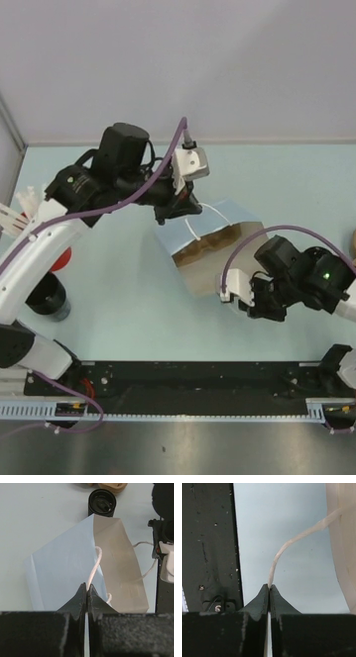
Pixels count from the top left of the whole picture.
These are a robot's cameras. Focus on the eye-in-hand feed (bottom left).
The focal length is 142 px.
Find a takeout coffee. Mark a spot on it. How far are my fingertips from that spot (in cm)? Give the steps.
Where the fingertips would meet: pixel (86, 586), depth ~ 14.9 cm
Takeout coffee: pixel (102, 503), depth ~ 47.6 cm
Forward = object depth - fingertip depth = 47.6 - 14.9 = 32.7 cm
Right of the fingertips ~ 5.0 cm
Down from the fingertips ~ -24.3 cm
Distance = sqrt(forward**2 + right**2 + down**2) = sqrt(32.7**2 + 5.0**2 + (-24.3)**2) = 41.0 cm
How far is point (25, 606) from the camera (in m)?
0.47
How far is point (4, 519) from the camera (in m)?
0.56
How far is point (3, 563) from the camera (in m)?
0.51
